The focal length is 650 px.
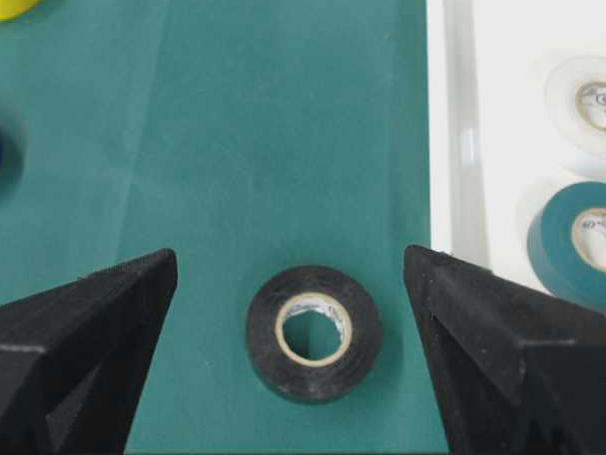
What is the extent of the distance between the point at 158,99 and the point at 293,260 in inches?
4.91

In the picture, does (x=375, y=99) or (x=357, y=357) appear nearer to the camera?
(x=357, y=357)

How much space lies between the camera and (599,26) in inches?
16.75

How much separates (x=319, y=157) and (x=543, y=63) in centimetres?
15.9

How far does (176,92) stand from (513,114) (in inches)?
7.85

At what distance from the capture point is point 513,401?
0.094 m

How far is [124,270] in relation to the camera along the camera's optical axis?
0.434 ft

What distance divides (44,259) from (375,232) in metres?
0.171

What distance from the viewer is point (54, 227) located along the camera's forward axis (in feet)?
1.102

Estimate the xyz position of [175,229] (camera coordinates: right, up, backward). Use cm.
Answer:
(-6.7, -0.1, -34.1)

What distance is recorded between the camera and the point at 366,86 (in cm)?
39.0

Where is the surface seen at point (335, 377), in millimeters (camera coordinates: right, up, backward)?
(15, -69, -301)

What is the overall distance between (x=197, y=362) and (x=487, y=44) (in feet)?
0.865

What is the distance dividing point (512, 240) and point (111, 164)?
0.221m

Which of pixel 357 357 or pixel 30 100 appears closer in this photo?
pixel 357 357

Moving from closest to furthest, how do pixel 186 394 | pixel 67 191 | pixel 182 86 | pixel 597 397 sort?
pixel 597 397
pixel 186 394
pixel 67 191
pixel 182 86

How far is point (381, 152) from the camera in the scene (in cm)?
37.2

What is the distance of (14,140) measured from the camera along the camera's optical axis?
35.6 centimetres

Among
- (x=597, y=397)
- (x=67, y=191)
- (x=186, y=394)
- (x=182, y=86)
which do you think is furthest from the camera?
(x=182, y=86)

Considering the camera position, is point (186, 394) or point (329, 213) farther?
point (329, 213)

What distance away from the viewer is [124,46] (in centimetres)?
38.9

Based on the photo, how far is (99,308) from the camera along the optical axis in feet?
0.363

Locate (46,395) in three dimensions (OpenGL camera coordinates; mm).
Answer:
(-36, -24, -92)
